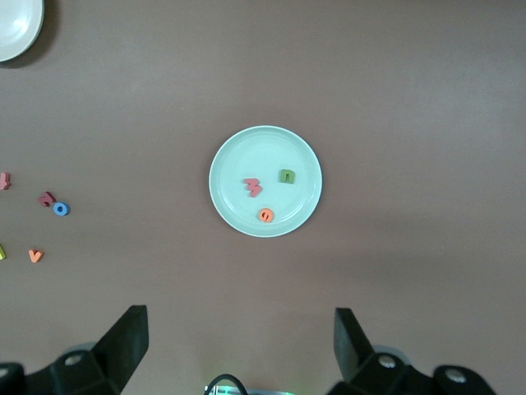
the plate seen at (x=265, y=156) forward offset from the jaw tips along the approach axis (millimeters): 418
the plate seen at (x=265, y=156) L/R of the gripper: right
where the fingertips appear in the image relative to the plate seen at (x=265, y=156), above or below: below
